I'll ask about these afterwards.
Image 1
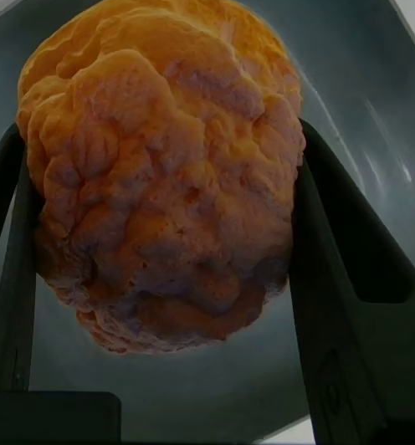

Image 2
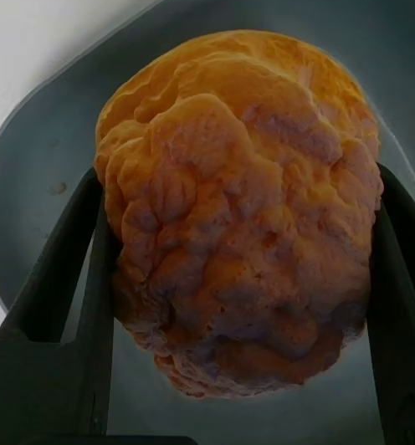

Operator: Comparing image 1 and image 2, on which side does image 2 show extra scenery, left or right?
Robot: left
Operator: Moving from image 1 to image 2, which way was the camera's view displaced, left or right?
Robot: left
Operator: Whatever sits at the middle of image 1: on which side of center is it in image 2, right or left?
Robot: right
